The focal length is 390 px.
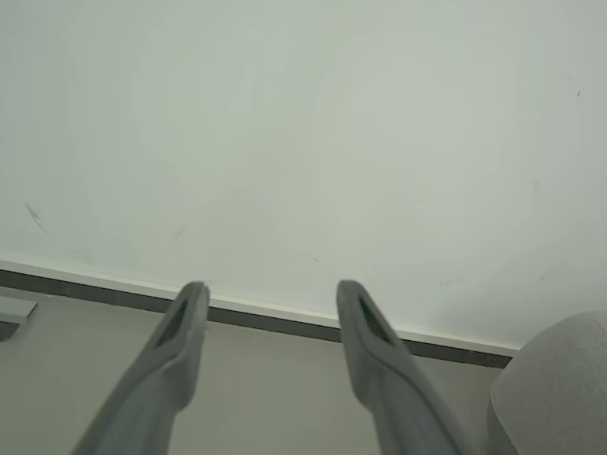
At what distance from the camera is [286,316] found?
800 mm

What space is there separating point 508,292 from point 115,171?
0.82m

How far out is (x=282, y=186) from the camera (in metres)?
0.69

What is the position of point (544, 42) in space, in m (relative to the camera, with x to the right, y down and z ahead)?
(0.364, -0.281, 0.633)

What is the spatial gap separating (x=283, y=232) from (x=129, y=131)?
1.045 ft

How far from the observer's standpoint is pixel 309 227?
0.73 metres

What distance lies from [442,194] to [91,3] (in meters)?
0.64

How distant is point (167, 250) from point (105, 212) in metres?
0.13

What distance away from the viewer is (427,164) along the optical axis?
0.70 m

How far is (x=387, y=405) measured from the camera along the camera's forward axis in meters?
0.07

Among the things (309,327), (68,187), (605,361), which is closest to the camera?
(605,361)

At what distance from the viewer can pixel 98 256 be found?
0.71m

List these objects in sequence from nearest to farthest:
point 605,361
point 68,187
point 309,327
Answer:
1. point 605,361
2. point 68,187
3. point 309,327

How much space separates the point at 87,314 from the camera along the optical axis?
709 mm

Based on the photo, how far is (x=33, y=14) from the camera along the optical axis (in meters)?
0.53

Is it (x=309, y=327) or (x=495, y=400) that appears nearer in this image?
(x=495, y=400)

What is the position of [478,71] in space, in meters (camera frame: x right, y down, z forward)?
(0.269, -0.241, 0.641)

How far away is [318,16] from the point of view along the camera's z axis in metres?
0.58

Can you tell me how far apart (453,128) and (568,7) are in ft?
0.74

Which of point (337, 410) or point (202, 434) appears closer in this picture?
point (202, 434)

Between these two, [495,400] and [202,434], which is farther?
[495,400]

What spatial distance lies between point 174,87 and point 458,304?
2.302ft

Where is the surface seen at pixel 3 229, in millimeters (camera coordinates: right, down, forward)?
(-561, 1, 660)
